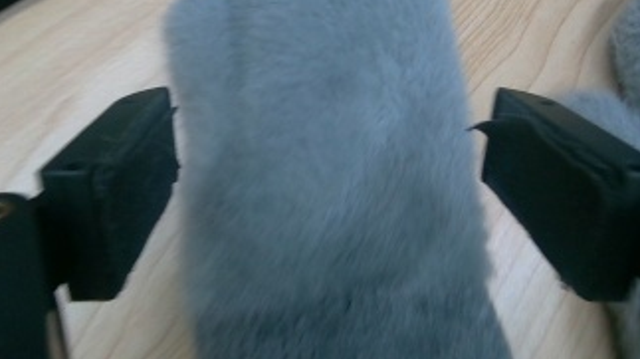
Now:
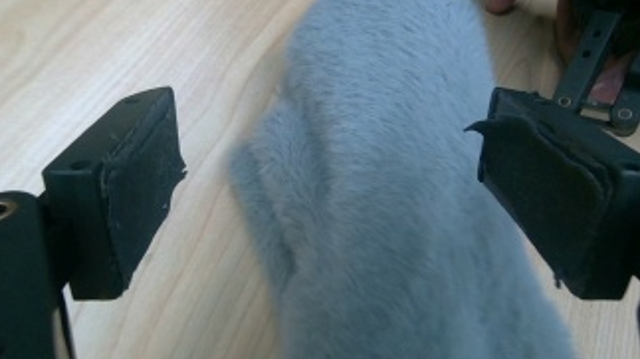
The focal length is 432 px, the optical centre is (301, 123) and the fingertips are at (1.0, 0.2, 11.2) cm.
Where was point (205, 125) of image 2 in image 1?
[514, 66]
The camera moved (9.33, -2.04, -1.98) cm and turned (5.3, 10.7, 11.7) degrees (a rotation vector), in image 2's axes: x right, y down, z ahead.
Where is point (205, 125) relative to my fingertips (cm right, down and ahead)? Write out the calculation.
Match in image 1: (514, 66)
Lens distortion: small
Corrected for the turn = (514, 66) rotated by (-5.3, -10.7, -11.7) degrees = (409, 78)
Parallax in x = 409 - 205 = 204 px
Pixels from centre = 409 - 301 = 108 px
Depth = (focal length · move right - pixels from centre · move ahead) / parallax = (432 · 9.33 - 108 · (-1.98)) / 204 = (4030.56 - (-213.84)) / 204 = 4244.4 / 204 = 20.8 cm
Right of the camera = (x - centre x) · depth / focal length = (205 - 301) · 20.8 / 432 = -4.6 cm
Down from the camera = (y - centre y) · depth / focal length = (125 - 123) · 20.8 / 432 = 0.1 cm
From the fingertips = (right, down, depth) - fingertips = (-4.6, 0.1, 20.8) - (1.0, 0.2, 11.2) = (-5.6, -0.1, 9.6) cm
Between the fingers? no
